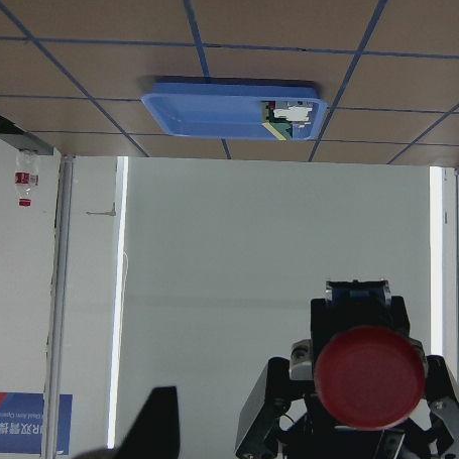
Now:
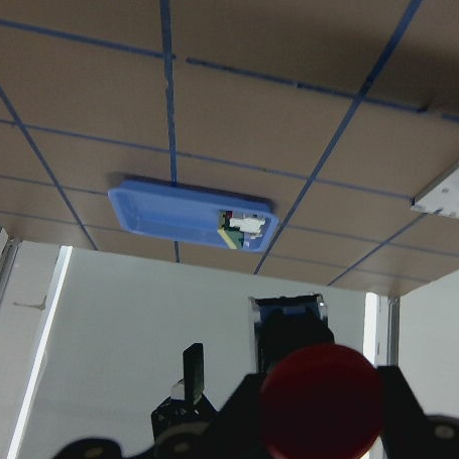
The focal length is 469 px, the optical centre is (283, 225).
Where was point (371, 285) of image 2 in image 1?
[436, 159]
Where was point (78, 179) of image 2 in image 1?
[109, 88]
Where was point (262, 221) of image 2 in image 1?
[309, 107]
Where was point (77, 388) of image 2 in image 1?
[159, 283]
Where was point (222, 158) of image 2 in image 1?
[254, 44]
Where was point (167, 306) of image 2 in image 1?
[229, 199]
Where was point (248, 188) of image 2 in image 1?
[289, 73]
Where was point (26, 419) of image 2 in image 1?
[121, 313]
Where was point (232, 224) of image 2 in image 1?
[277, 115]
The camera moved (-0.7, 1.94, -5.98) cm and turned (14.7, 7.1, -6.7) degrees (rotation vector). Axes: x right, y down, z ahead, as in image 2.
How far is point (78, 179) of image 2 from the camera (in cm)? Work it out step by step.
Same point in image 1: (109, 88)
Lens distortion: small
Corrected for the turn = (109, 88) rotated by (-14.7, -7.1, 6.7) degrees = (60, 186)
Parallax in x = 60 - 78 = -18 px
Pixels from centre = 60 - 283 = -223 px
Depth = (focal length · move right - pixels from centre · move ahead) / parallax = (469 · (-0.7) - (-223) · (-5.98)) / (-18) = (-328.3 - 1333.54) / (-18) = -1661.84 / (-18) = 92.3 cm
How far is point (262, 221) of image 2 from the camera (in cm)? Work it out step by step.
Same point in image 1: (309, 107)
Lens distortion: small
Corrected for the turn = (309, 107) rotated by (-14.7, -7.1, 6.7) degrees = (257, 230)
Parallax in y = 230 - 221 = 9 px, too small to triangulate
Depth ≈ 93.4 cm
